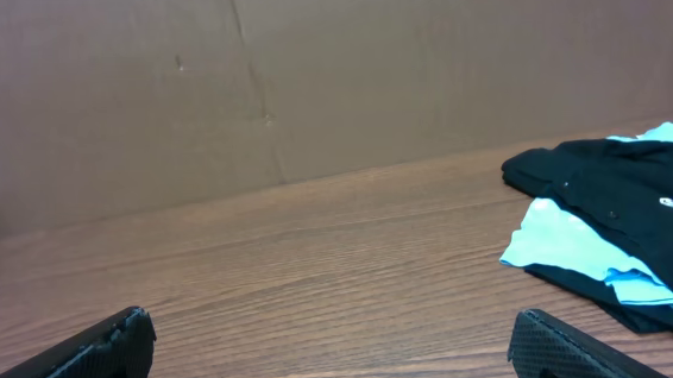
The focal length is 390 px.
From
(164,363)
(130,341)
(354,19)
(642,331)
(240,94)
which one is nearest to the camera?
(130,341)

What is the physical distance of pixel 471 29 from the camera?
1.795 feet

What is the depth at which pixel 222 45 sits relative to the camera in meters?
0.55

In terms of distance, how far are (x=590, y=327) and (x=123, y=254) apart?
556 millimetres

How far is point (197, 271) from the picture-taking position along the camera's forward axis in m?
0.47

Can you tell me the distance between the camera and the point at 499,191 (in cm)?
48.8

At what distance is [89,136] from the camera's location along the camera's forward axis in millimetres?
606

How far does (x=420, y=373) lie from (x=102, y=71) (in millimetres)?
583

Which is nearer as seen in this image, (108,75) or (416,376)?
(416,376)

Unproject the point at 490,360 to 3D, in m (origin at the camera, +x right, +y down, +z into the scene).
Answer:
(0.113, 0.126, 0.282)

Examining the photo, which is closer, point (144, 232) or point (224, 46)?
point (224, 46)

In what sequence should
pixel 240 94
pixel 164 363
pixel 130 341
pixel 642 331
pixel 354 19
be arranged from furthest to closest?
pixel 240 94 > pixel 354 19 > pixel 164 363 > pixel 642 331 > pixel 130 341

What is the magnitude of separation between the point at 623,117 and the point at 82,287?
82.6 cm

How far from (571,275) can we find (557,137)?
351 mm

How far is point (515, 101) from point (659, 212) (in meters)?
0.29

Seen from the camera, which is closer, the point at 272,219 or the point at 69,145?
the point at 272,219

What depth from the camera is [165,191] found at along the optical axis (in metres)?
0.65

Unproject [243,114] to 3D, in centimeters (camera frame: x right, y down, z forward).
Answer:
(-14.5, -11.6, 59.7)

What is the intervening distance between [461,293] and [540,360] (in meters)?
0.28

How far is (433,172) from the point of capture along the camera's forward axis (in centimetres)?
57.6

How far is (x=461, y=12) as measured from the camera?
1.763 feet

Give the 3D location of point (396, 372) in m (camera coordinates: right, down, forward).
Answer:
(0.045, 0.138, 0.290)

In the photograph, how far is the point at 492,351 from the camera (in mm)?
289
